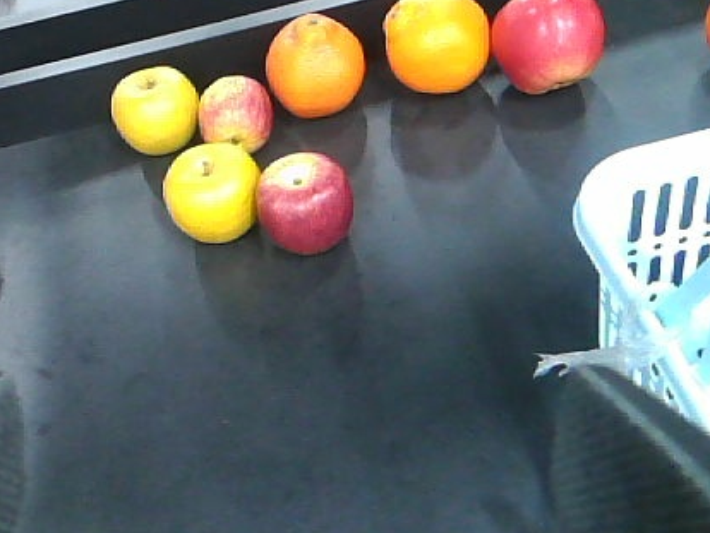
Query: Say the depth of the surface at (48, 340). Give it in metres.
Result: 0.653 m
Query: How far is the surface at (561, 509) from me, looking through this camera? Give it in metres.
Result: 0.124 m
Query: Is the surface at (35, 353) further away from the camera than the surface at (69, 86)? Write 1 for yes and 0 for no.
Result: 0
